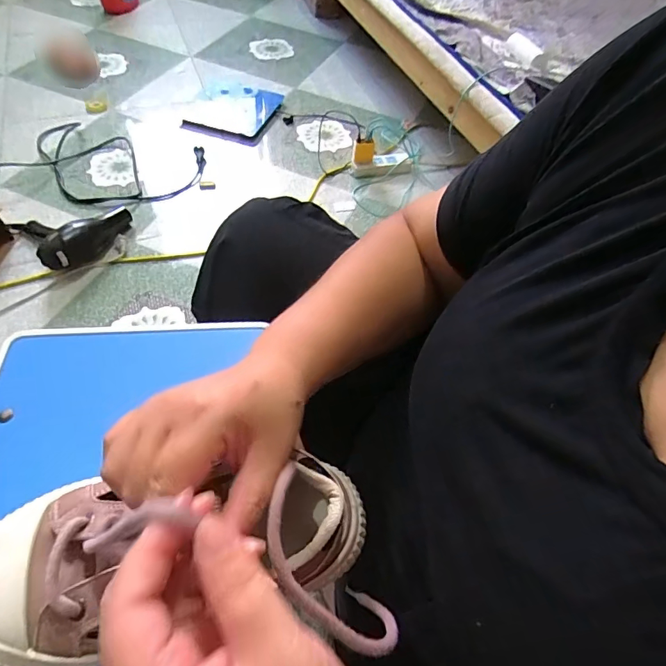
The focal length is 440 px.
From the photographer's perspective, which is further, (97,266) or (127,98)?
(127,98)

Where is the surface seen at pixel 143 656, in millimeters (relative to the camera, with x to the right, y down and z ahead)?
(-58, 99, 135)

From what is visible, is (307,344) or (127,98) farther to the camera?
(127,98)

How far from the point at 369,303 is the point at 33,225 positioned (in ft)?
3.429

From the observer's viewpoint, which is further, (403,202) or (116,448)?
(403,202)

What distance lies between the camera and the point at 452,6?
1301mm

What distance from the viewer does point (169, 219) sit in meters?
1.134

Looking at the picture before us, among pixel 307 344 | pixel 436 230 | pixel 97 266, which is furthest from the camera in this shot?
pixel 97 266

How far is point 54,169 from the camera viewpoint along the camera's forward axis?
1218 millimetres

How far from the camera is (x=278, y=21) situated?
1.885m

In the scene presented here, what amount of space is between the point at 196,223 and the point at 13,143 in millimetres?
646

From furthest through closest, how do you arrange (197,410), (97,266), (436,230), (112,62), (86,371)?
1. (112,62)
2. (97,266)
3. (86,371)
4. (436,230)
5. (197,410)

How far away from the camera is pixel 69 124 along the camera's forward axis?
133.8 cm

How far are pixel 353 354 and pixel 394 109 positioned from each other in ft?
4.585

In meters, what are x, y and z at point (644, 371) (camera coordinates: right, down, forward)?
(0.132, 0.016, 0.187)

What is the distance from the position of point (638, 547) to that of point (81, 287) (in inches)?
42.60

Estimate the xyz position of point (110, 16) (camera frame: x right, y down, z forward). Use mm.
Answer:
(-933, -1327, 1844)

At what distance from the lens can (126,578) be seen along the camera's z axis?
0.148 metres

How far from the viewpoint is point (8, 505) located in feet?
1.069

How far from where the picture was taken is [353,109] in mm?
1466

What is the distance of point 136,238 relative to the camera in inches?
42.57

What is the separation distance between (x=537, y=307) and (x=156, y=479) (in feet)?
0.650

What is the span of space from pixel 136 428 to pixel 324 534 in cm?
11.1
